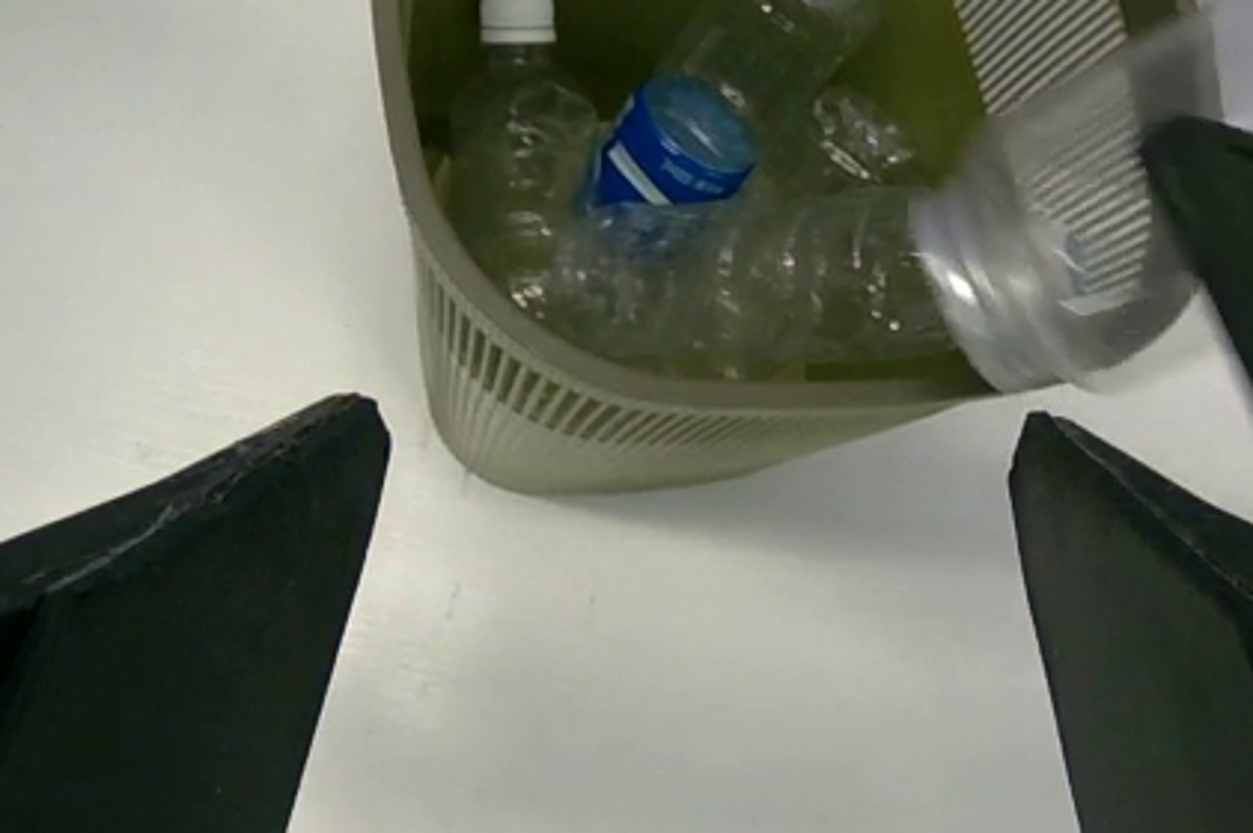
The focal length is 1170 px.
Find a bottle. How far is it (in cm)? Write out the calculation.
Position in the image: (519, 120)
Opposite edges: (450, 130), (586, 164)
Size in pixels = √((586 − 450)² + (164 − 130)²) = 140 px
True size ≈ 6.1 cm
Depth = focal length × true size / size in pixels = 1170 × 6.1 / 140 = 51.0 cm
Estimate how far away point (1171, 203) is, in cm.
22.8
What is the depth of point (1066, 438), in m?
0.128
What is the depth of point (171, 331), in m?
0.540
